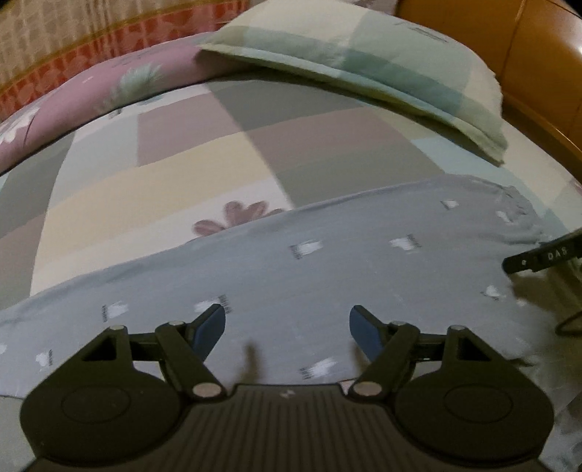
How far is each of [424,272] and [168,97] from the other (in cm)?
61.8

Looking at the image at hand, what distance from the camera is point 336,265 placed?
25.0cm

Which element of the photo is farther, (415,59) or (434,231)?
(415,59)

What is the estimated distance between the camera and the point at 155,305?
0.722 ft

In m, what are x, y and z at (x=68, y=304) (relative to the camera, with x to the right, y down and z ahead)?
(-0.235, 0.070, 0.210)

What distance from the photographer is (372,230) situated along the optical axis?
0.278 metres

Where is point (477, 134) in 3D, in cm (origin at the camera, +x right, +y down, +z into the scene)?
(32.7, -18.2, 37.4)

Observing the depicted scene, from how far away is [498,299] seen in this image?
0.217 meters

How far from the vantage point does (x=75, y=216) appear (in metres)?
0.293

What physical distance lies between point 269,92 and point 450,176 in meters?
0.390

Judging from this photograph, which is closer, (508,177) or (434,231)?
(434,231)

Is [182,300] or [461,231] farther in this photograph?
[461,231]

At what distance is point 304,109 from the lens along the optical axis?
1.502ft

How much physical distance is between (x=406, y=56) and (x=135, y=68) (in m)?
0.595

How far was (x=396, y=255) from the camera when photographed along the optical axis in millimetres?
257

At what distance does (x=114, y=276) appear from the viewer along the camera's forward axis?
237 mm

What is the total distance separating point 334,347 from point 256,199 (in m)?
0.182
